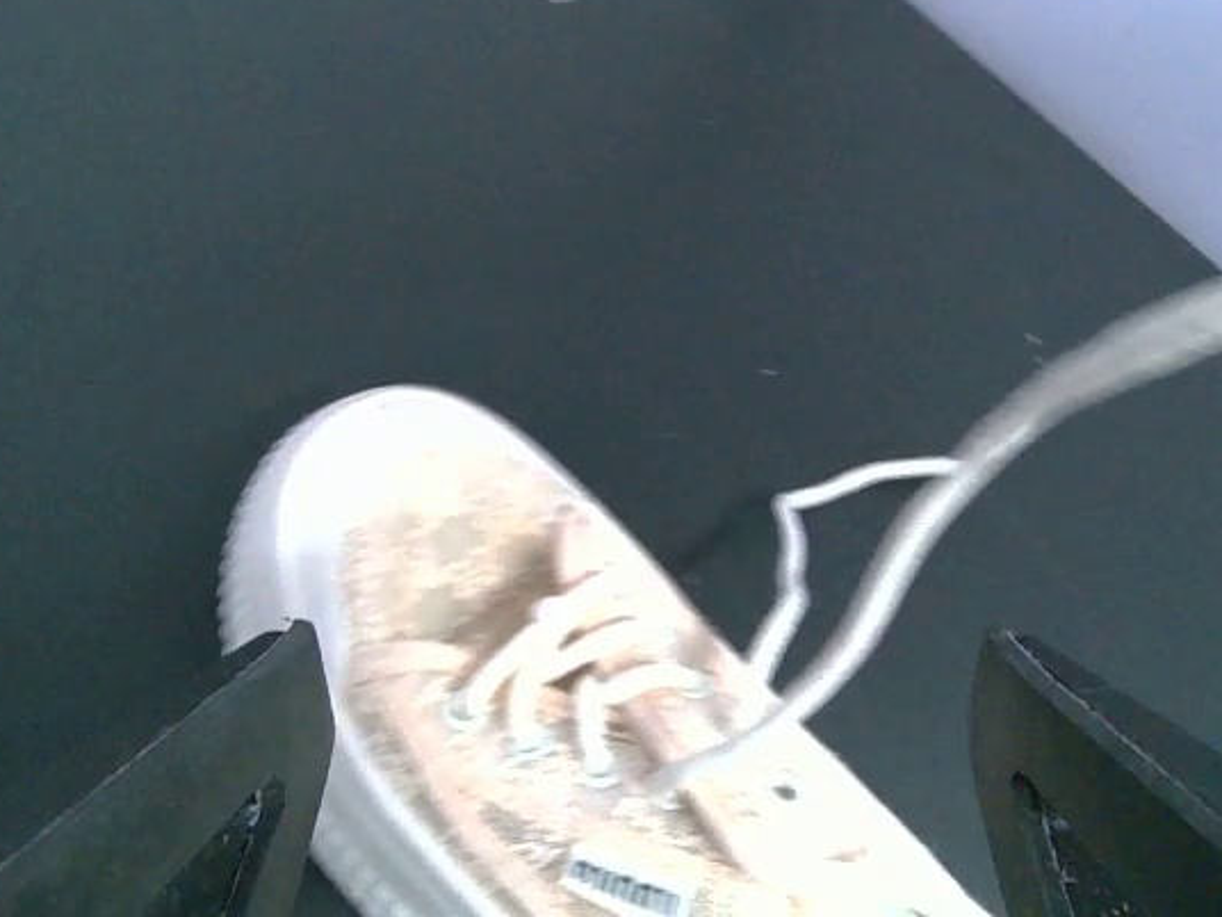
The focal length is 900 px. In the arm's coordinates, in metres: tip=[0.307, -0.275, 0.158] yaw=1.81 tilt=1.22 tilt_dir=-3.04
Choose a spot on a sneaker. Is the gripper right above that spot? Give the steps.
Sneaker: pixel (516, 660)
Where the gripper would land: (456, 904)
Error right in the image: about 0.005 m
Error up in the image: about 0.046 m
Image right, in the arm's axes = (cos(yaw), sin(yaw)) = (cos(1.81), sin(1.81)) = (-0.237, 0.972)
Image up, in the arm's axes = (-sin(yaw), cos(yaw)) = (-0.972, -0.237)
Move = error right * image right + error up * image up = 0.005 * (-0.237, 0.972) + 0.046 * (-0.972, -0.237) = (-0.046, -0.006) m
Goal = tip + move = (0.307, -0.275) + (-0.046, -0.006) = (0.261, -0.281) m
Distance to move = sqrt((-0.046)^2 + (-0.006)^2) = 0.046 m
Lined up (within 0.02 m)? 0.046 >= 0.02, so no
